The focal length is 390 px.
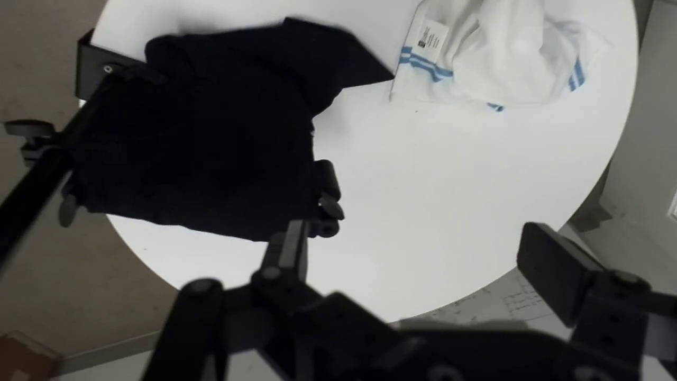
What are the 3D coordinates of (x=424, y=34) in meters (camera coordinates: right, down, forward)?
(0.107, -0.202, 0.496)

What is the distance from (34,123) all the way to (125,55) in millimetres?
182

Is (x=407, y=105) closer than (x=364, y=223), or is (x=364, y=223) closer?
(x=407, y=105)

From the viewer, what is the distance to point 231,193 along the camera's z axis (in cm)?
35.3

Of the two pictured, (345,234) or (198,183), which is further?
(345,234)

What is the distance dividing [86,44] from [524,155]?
66.1 centimetres

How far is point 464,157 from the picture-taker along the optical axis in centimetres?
64.0

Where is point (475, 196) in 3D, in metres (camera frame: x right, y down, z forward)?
(0.242, 0.007, 0.696)

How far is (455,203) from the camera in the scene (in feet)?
2.30

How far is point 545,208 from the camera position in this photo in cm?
73.4

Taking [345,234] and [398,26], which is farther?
[345,234]

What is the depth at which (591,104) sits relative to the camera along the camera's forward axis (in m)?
0.60

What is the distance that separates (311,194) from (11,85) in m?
1.30

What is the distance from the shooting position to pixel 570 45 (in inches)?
19.66

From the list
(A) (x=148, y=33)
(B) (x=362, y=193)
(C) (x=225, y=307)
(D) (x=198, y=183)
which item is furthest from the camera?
(B) (x=362, y=193)

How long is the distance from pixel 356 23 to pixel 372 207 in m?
0.31

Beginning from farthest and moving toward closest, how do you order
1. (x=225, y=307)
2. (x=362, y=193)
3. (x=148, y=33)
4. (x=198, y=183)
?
(x=362, y=193), (x=148, y=33), (x=198, y=183), (x=225, y=307)

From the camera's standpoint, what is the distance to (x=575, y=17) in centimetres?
50.9

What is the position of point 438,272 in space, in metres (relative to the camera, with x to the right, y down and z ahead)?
(0.206, 0.168, 0.816)

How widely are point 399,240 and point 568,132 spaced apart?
0.34 metres

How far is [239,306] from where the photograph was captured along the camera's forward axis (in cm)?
10.8

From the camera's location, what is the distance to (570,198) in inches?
28.47

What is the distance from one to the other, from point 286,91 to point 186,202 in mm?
186
